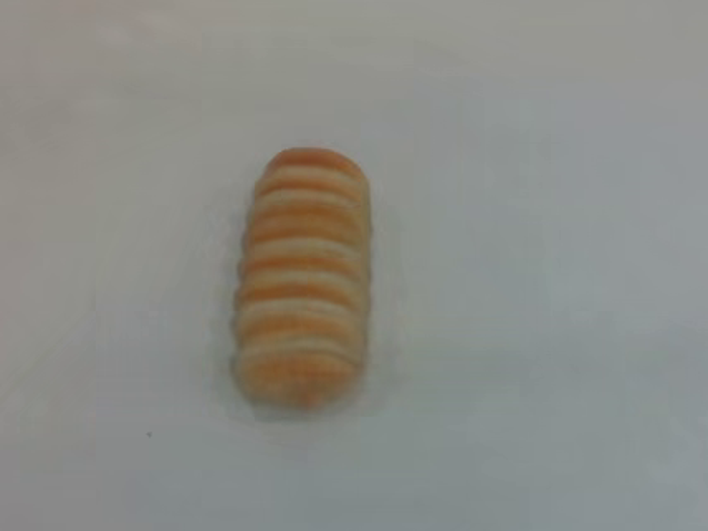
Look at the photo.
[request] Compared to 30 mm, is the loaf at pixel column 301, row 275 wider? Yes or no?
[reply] yes
